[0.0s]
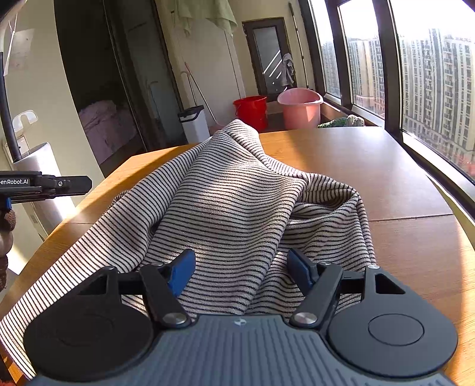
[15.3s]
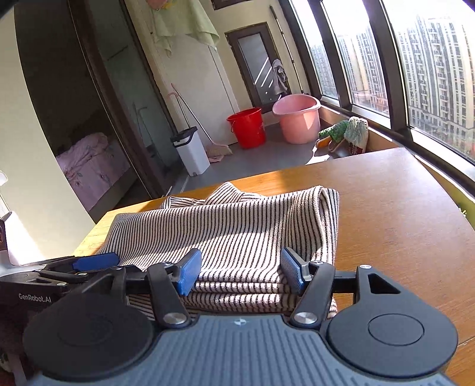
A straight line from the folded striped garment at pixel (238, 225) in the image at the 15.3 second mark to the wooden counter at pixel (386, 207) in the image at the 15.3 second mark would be 14 centimeters long.
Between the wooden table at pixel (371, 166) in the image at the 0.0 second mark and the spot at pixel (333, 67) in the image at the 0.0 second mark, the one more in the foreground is the wooden table at pixel (371, 166) in the image at the 0.0 second mark.
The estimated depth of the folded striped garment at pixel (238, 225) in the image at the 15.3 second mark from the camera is 17 centimeters.
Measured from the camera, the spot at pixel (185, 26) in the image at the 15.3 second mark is 142 centimeters away.
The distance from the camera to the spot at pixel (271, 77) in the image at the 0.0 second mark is 213 centimeters.
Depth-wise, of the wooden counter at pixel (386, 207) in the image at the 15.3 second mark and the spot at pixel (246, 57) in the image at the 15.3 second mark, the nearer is the wooden counter at pixel (386, 207) in the image at the 15.3 second mark.
